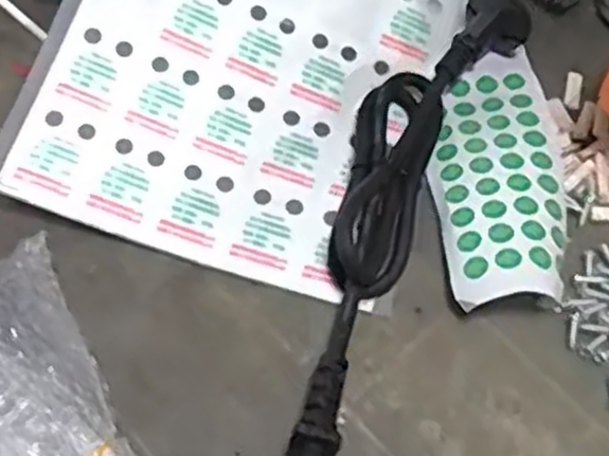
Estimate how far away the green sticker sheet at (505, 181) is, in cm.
34.0
